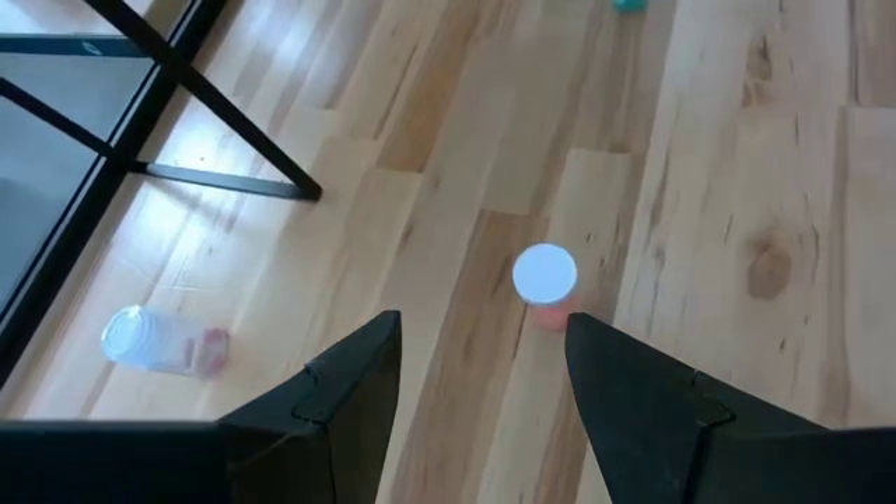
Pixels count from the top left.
> If the pink bottle at (545, 280) and the black frame posts at (238, 115) were packed into a tray keeping their left-to-right order from the photo, which end would the pink bottle at (545, 280) go in, right or left?
right
> Which side of the black frame posts at (238, 115) do I nudge, right or left, so it ends up farther from the middle of the image?
right
